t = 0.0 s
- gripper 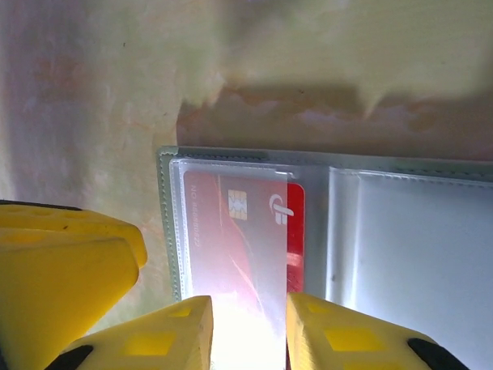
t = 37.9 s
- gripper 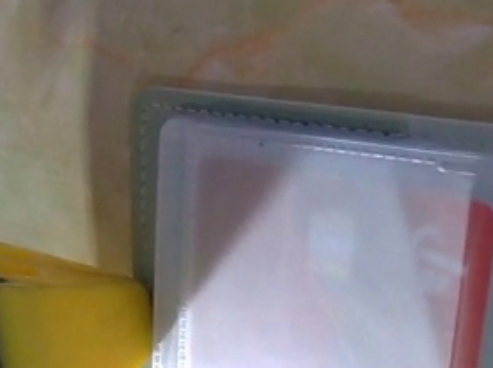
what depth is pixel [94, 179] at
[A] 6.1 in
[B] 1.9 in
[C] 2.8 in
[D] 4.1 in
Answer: [A]
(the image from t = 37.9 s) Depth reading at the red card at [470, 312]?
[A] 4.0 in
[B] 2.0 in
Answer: [A]
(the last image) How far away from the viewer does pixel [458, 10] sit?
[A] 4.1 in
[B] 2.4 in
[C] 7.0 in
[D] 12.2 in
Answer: [A]
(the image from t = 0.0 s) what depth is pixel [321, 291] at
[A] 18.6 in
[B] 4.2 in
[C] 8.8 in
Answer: [B]
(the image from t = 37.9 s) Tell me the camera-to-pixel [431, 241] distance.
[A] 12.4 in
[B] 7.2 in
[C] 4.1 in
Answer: [C]
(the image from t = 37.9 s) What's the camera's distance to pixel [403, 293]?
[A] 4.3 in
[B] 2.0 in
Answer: [A]
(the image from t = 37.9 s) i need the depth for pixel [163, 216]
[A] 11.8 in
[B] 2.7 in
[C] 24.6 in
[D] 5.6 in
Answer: [D]
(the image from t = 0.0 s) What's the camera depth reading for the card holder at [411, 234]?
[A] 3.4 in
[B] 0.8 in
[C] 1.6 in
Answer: [A]
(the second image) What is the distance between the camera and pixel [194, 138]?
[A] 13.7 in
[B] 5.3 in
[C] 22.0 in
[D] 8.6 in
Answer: [B]
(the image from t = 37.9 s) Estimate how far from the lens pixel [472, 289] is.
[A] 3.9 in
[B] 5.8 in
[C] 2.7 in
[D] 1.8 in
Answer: [A]
